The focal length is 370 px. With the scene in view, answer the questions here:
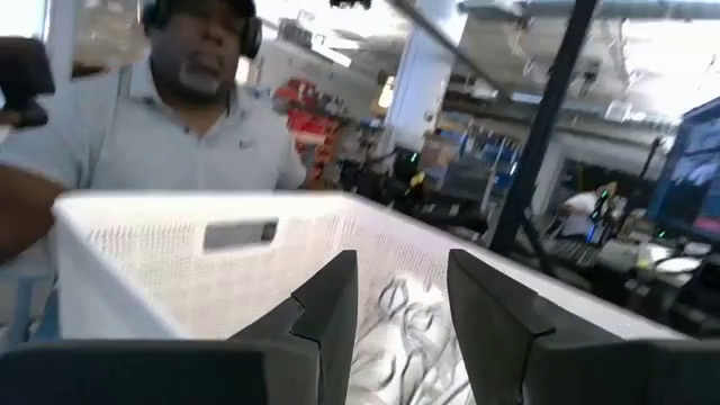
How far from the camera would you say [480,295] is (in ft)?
0.261

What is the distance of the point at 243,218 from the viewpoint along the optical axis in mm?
339

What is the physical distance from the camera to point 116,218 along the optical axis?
249mm

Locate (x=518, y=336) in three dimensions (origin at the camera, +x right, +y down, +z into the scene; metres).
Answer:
(0.028, 0.024, 0.065)

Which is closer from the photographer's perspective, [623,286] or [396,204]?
[623,286]

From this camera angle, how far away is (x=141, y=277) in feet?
0.897

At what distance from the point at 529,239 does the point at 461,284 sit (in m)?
0.712

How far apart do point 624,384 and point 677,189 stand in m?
1.836

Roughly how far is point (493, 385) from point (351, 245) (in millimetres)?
369

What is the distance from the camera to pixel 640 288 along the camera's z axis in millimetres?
523

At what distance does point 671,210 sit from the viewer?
1.404m

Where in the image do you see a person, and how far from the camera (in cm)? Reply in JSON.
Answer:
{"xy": [180, 124], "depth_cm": 57.3}

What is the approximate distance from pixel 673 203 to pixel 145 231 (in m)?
1.783

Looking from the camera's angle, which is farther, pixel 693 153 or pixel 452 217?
pixel 693 153

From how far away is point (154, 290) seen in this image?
0.934 feet

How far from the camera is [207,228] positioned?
0.310 meters

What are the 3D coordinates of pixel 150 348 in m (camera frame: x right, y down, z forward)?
(-0.021, 0.014, 0.035)

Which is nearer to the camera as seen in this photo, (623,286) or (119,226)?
(119,226)
